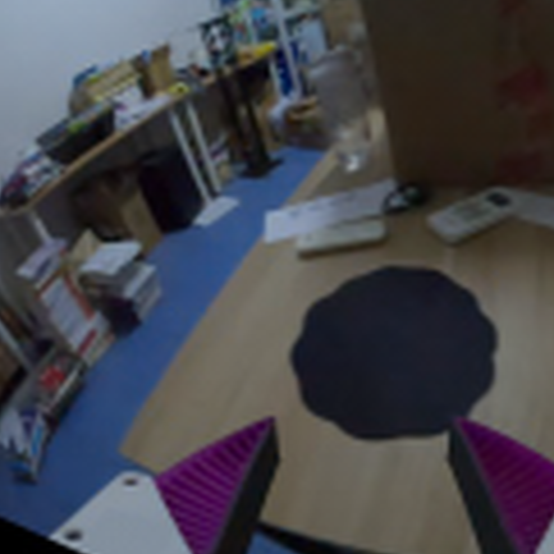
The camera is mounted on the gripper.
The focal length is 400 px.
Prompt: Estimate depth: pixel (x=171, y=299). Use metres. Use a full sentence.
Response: The estimated depth of pixel (x=171, y=299) from the camera is 1.81 m.

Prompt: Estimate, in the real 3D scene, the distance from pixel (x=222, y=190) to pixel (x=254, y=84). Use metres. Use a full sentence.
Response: Between pixel (x=222, y=190) and pixel (x=254, y=84), the distance is 0.92 m.

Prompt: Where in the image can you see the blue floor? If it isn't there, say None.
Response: (x=125, y=345)

